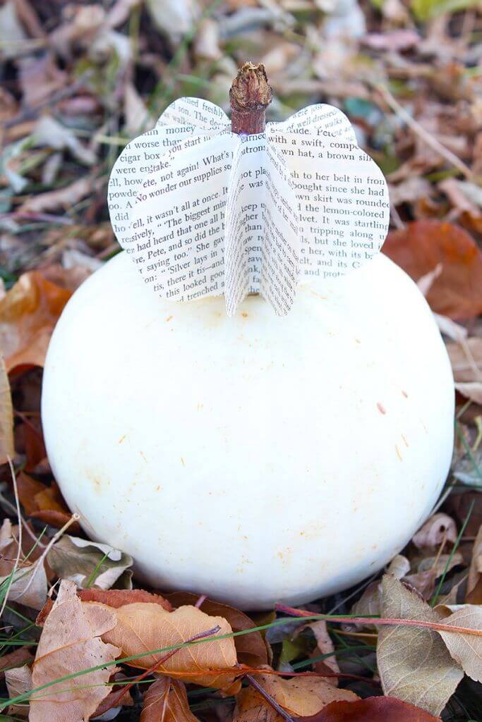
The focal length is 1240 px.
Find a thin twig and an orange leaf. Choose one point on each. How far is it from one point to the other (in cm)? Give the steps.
Thin twig: at (158, 663), depth ≈ 35.2 cm
Orange leaf: at (237, 623), depth ≈ 37.9 cm
Gap in the image plane ≈ 2.3 cm
Depth gap = 37.9 - 35.2 = 2.7 cm
Straight-line distance = √(gap in the image plane² + depth gap²) = √(2.3² + 2.7²) = 3.5 cm
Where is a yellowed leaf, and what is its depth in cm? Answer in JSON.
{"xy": [172, 632], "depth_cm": 35.6}
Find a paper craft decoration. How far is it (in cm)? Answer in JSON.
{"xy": [247, 204], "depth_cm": 35.9}
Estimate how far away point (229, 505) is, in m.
0.355
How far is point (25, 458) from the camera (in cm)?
45.6
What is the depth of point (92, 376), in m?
0.370
